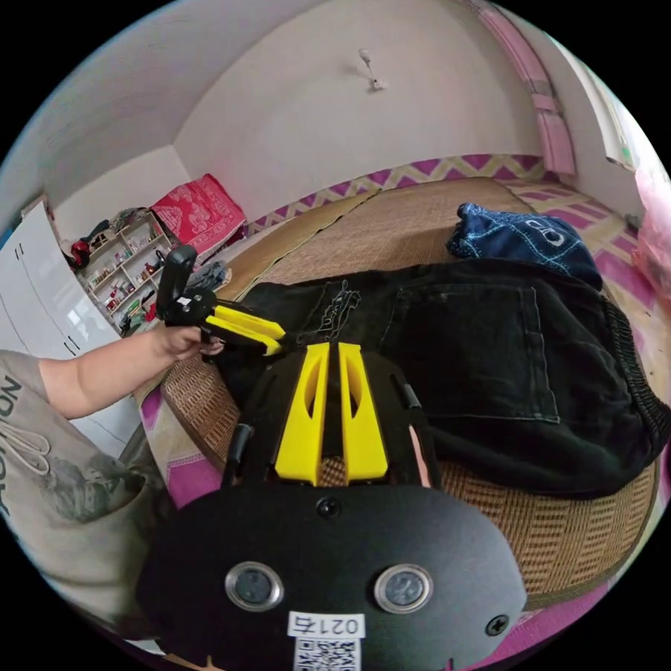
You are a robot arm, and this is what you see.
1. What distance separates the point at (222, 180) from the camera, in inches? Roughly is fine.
I'd say 142 in.
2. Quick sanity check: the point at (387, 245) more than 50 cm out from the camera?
yes
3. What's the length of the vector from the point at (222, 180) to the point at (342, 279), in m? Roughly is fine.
~5.02 m
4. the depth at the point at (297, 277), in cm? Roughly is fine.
About 104 cm from the camera.
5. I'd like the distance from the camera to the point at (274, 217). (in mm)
It's about 3966 mm away.
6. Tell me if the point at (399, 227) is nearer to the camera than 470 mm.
no
